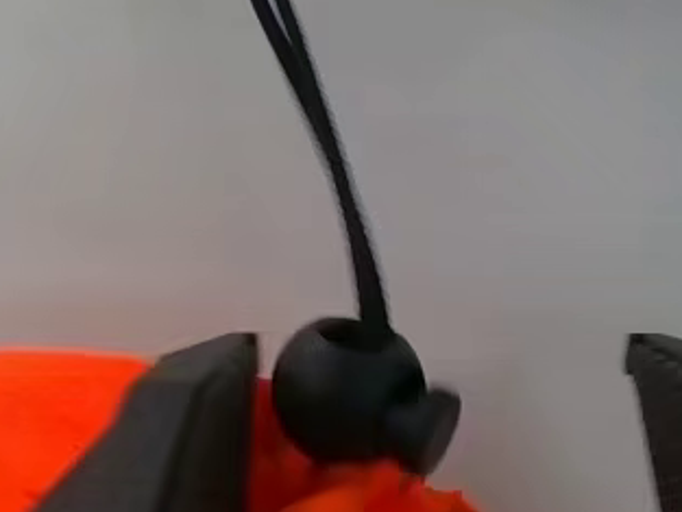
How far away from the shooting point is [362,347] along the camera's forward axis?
0.094m

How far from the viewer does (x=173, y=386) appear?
8.5 centimetres

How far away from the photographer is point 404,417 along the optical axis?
92 millimetres

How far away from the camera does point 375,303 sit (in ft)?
0.361

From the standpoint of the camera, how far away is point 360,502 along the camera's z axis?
0.093 metres

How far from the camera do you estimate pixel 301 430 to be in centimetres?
9.4

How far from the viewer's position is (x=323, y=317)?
109mm

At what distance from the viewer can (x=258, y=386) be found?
106 millimetres

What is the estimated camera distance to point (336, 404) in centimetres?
9.1
